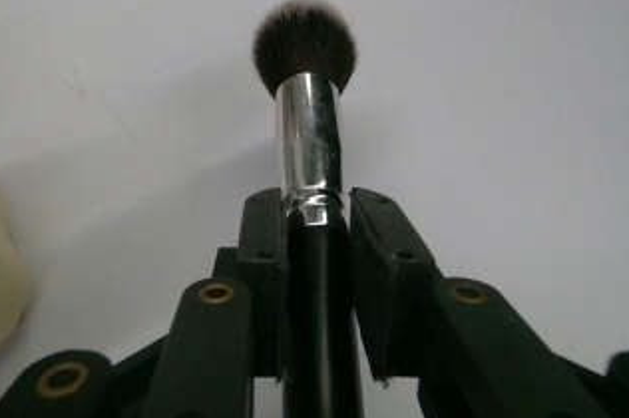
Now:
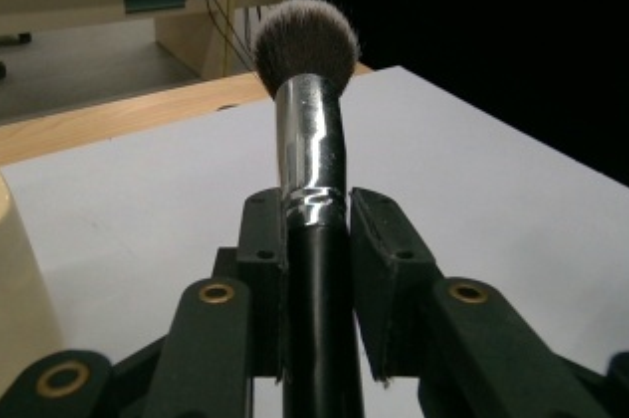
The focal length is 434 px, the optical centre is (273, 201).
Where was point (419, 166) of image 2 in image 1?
[568, 5]
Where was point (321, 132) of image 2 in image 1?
moved
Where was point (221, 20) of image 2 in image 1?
out of view
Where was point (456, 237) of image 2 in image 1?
[624, 126]
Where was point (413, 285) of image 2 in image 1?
on the gripper
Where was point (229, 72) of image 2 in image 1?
out of view
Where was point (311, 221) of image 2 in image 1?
moved
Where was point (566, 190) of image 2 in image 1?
out of view
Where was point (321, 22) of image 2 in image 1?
moved
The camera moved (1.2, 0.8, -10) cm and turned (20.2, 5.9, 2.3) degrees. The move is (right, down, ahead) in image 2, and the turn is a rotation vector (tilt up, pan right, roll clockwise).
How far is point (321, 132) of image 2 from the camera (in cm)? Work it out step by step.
Same point in image 1: it moved, so can't triangulate
Depth by eye: about 10.0 cm
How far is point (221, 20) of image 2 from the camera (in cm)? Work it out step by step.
Same point in image 1: out of view, so can't triangulate
Depth by eye: about 158.0 cm
